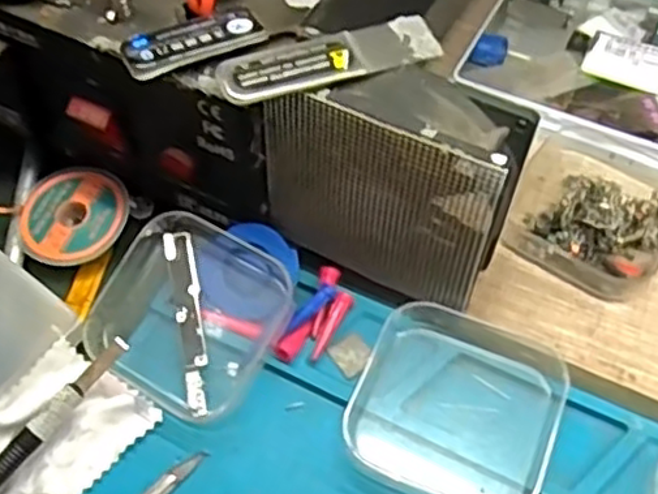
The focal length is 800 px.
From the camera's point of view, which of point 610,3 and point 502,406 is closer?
point 502,406

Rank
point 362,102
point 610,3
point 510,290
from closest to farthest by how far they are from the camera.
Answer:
point 362,102, point 510,290, point 610,3

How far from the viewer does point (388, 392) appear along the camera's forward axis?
0.896 ft

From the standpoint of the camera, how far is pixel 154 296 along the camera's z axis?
0.295m

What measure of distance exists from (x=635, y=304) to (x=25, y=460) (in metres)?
0.224

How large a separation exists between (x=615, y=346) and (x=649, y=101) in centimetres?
11.9

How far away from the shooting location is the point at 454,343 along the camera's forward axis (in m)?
0.284

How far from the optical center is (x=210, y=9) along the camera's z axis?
26.5 centimetres

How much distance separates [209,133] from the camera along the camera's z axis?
26.3cm

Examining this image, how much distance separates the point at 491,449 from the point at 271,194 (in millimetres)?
116

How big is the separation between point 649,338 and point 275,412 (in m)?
0.139

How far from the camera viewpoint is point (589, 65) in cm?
36.7

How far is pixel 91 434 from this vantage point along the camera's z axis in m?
0.265

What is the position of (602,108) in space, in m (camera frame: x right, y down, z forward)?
(0.119, -0.060, 0.358)

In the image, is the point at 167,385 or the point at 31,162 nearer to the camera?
the point at 167,385

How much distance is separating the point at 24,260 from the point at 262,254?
0.097 m

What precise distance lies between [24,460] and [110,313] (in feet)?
0.195

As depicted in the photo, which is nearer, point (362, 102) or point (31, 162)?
point (362, 102)

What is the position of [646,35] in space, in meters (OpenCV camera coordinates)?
(0.145, -0.096, 0.377)

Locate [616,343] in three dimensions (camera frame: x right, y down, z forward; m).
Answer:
(0.104, 0.035, 0.296)

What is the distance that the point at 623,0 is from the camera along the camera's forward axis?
396 mm

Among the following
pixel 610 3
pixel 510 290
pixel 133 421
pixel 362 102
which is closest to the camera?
pixel 362 102

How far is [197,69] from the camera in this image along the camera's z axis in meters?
0.249
